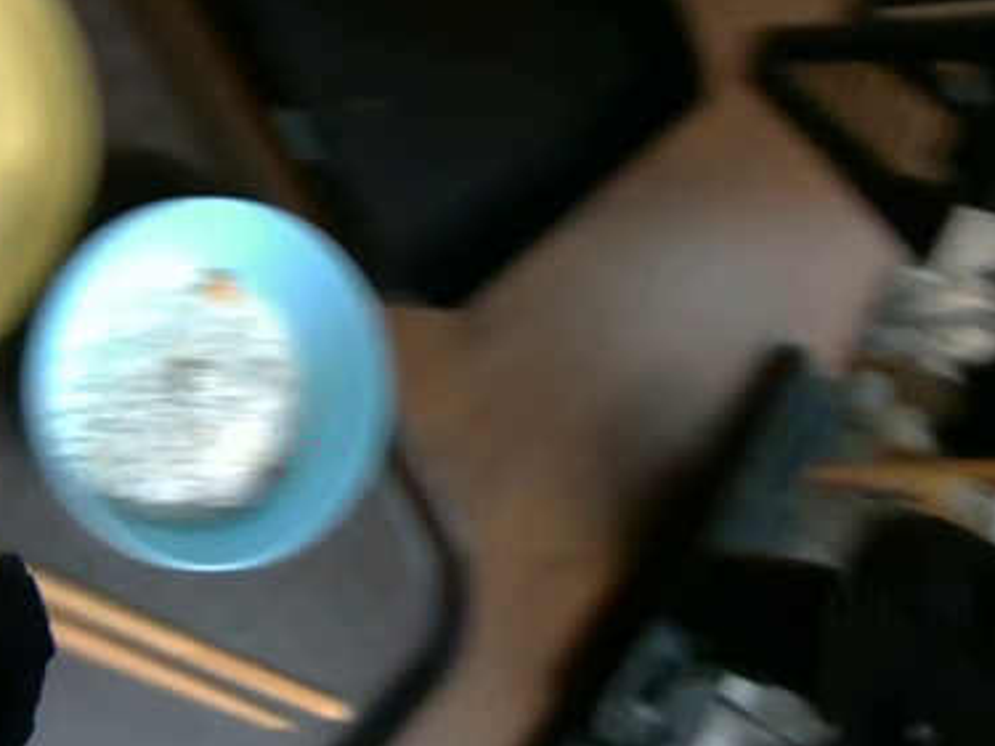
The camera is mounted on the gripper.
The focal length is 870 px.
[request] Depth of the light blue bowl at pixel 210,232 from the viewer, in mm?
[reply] 298 millimeters.
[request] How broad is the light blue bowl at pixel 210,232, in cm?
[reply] 12.5 centimeters.
